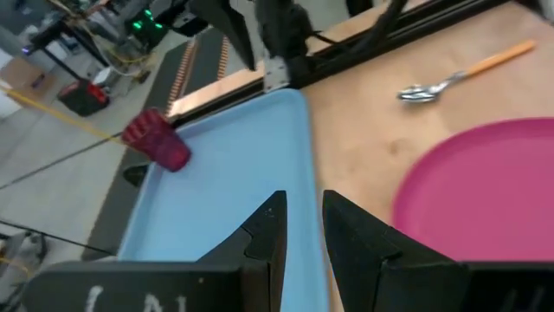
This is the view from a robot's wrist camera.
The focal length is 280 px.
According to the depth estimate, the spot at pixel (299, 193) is four hundred nine millimetres from the camera.
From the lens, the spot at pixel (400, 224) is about two hundred ninety-seven millimetres away.
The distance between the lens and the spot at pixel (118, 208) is two thousand one hundred sixty-seven millimetres.
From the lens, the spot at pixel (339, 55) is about five hundred forty millimetres away.
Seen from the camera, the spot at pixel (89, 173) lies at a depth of two thousand seven hundred seventy-one millimetres.
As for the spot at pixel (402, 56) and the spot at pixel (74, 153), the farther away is the spot at pixel (74, 153).
